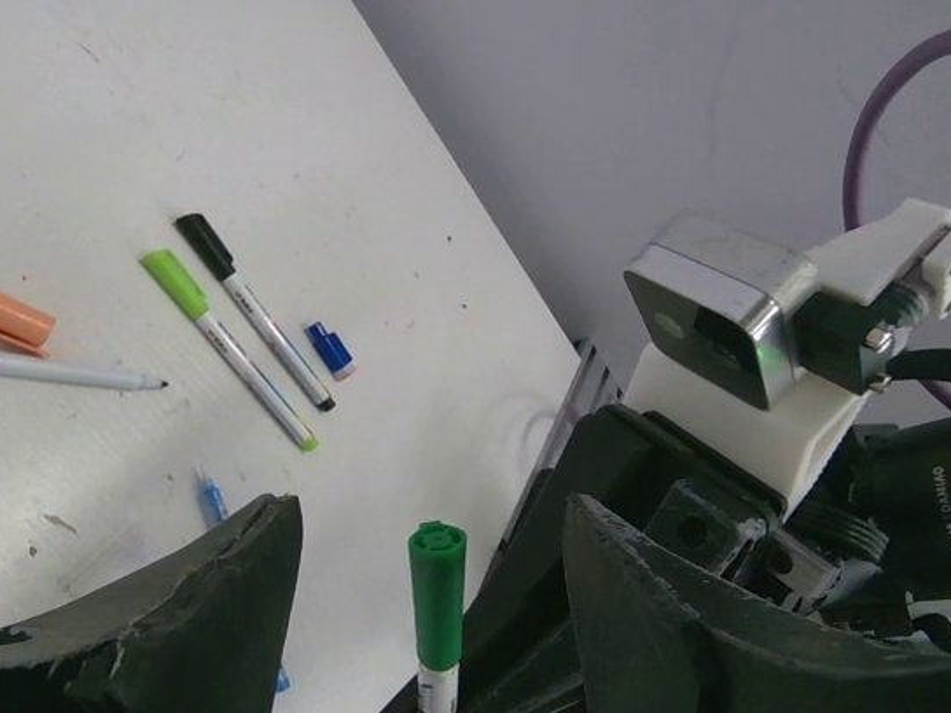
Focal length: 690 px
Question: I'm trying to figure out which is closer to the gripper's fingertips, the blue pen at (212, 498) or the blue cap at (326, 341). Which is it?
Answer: blue pen

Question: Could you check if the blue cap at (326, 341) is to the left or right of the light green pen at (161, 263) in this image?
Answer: right

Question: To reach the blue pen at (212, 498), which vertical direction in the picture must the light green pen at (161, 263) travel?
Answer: down

